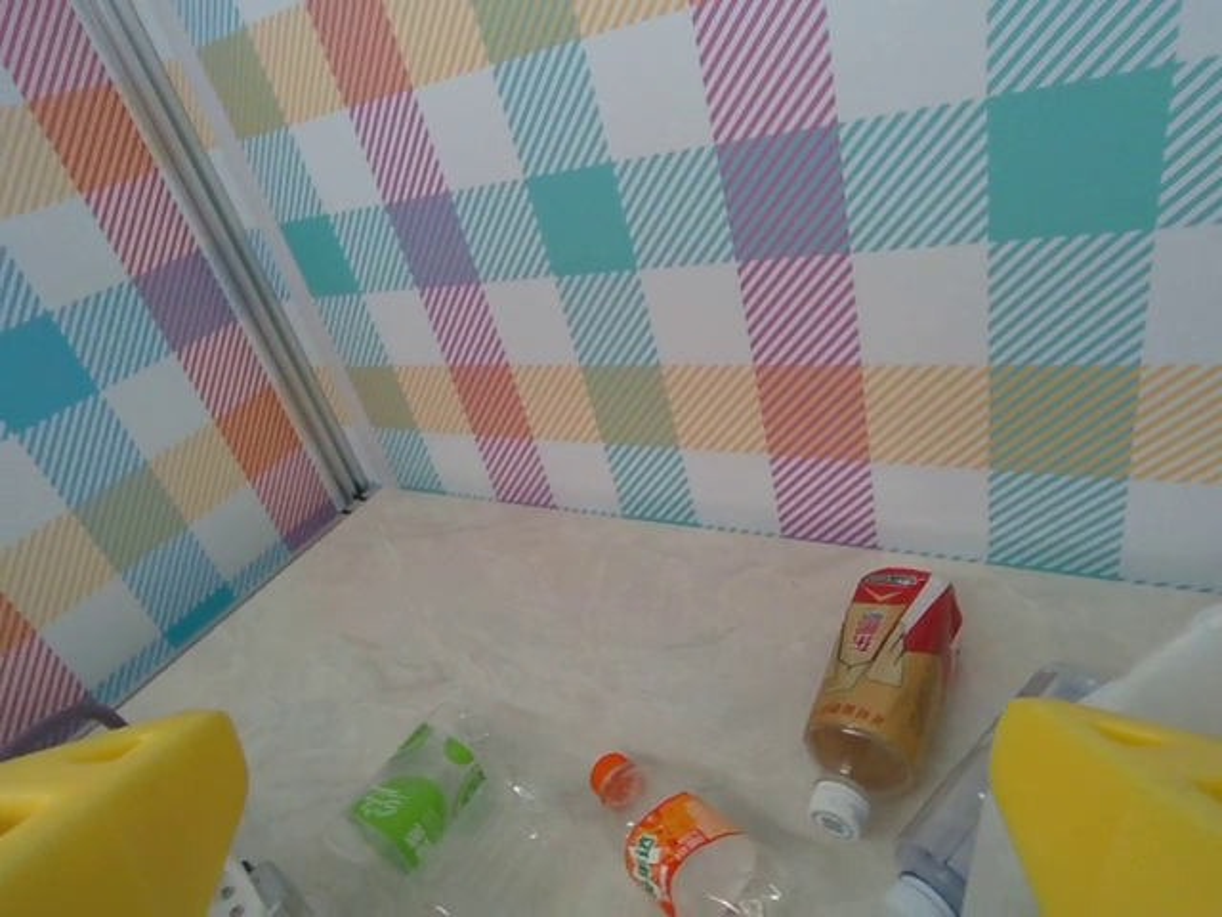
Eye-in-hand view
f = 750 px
Query: Suppose I flip the picture like a mirror. Where does the tan-label bottle seen at column 875, row 707 land relative to the orange cap seen at column 608, row 765: right or left?
Result: Left.
Query: In a left-right mirrored copy of the photo, which side of the tan-label bottle seen at column 875, row 707 is the orange cap seen at column 608, row 765 on, right or left?
Result: Right.
